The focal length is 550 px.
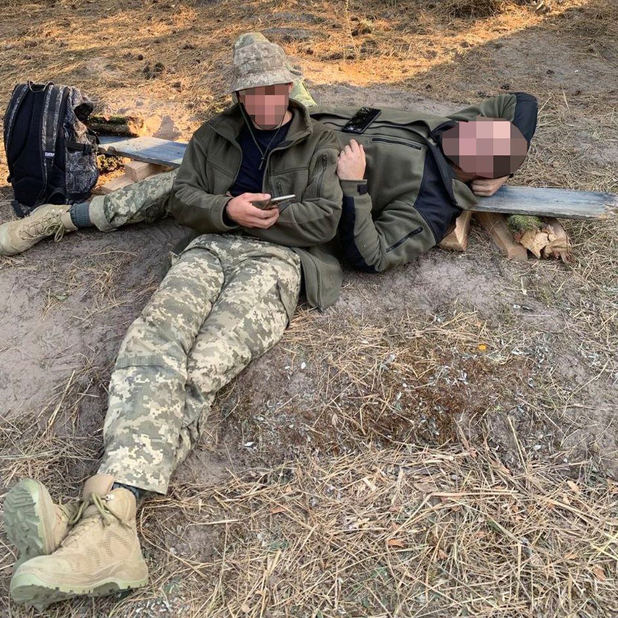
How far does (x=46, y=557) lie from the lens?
5.60 feet

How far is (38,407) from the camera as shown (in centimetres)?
258

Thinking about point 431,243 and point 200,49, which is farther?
point 200,49

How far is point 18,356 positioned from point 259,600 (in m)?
1.77

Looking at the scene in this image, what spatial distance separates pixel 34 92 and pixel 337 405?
2.98 metres

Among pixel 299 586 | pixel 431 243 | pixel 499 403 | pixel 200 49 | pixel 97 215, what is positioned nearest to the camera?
pixel 299 586

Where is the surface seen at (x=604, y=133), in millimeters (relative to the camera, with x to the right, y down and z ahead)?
(2393, -1419, 4430)

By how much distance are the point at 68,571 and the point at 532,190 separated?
3.13m

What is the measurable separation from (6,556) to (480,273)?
2632 millimetres

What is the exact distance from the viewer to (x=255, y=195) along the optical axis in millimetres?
2660

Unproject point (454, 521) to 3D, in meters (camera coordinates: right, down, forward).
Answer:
(0.57, 0.83, 2.14)

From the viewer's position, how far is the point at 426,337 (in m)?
2.76

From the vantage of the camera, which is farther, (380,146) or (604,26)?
(604,26)

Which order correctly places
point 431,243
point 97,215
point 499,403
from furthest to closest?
point 97,215 > point 431,243 > point 499,403

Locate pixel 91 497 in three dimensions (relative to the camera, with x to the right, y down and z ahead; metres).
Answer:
(-0.76, 0.66, 1.91)

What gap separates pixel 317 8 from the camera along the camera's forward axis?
7566 millimetres

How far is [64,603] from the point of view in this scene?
1.89 m

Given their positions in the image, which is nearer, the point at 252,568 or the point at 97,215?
the point at 252,568

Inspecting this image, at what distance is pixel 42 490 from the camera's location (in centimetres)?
180

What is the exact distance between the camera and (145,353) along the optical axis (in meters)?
2.25

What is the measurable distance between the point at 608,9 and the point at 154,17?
238 inches

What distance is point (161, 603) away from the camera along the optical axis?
191 cm

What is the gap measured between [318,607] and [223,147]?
2125 mm
